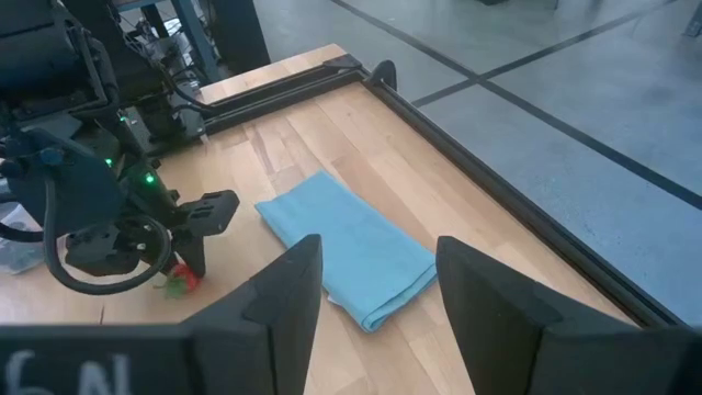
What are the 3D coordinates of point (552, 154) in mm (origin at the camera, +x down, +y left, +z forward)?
(-192, -926, 1628)

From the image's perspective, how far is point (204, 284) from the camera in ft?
1.369

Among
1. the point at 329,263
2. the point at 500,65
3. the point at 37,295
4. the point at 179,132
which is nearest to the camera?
the point at 329,263

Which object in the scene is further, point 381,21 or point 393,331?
point 381,21

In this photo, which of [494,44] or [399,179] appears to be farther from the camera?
[494,44]

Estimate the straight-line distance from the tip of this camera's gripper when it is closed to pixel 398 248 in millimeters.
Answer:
299

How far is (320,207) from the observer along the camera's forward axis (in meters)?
0.465

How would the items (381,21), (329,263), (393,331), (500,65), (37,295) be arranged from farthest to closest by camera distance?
(381,21), (500,65), (37,295), (329,263), (393,331)

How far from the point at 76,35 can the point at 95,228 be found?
0.157 metres

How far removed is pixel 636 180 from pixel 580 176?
0.673 feet

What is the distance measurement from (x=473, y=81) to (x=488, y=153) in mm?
670

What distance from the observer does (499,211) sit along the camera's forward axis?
1.425ft

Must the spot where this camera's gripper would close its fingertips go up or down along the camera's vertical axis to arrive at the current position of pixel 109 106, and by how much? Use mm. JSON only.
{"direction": "up", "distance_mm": 88}

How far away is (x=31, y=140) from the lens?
232mm

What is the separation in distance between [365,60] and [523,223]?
2324mm

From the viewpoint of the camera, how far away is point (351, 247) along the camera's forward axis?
41.2 centimetres

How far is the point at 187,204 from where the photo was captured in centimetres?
36.9

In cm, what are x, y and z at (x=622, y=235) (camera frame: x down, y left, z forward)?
(14.3, -99.0, 128.7)

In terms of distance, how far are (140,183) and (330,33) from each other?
2930 millimetres

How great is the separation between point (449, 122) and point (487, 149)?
0.285 m

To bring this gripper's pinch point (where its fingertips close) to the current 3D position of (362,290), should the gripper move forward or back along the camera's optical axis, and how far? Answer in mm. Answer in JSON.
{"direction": "forward", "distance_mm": 255}

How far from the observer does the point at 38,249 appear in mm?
462

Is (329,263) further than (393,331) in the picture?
Yes

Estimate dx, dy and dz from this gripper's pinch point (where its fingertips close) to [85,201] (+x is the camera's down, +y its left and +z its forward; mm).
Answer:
(-15, 201, 146)

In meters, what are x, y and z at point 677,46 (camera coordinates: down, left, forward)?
(-0.884, -1.938, 2.104)

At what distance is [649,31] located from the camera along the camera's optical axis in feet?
7.428

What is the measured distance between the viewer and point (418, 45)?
2.562 m
